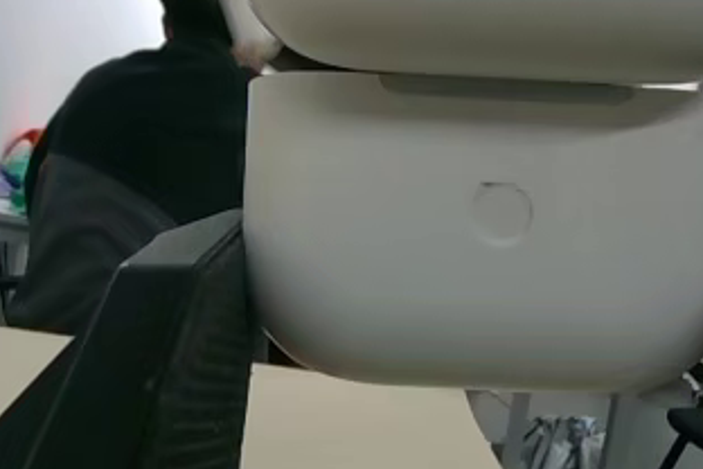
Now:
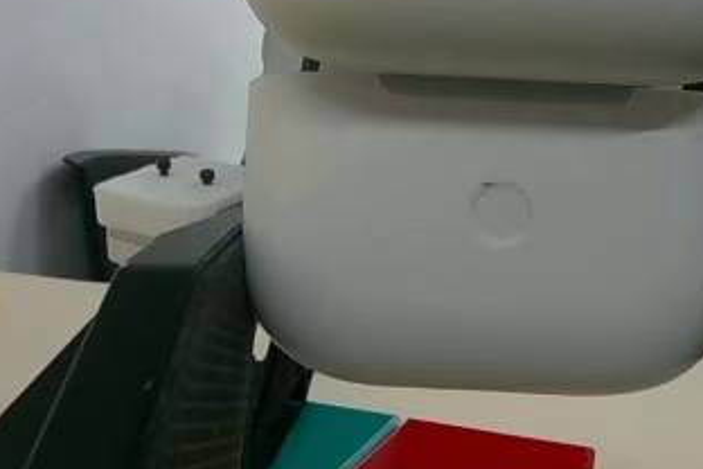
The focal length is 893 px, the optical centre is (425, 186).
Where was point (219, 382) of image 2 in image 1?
on the gripper
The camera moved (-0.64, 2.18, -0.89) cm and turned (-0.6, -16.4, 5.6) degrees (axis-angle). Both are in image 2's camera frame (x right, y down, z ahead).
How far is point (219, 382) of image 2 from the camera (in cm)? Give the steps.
Match in image 1: it moves with the camera, so can't triangulate
Estimated depth ≈ 8.1 cm
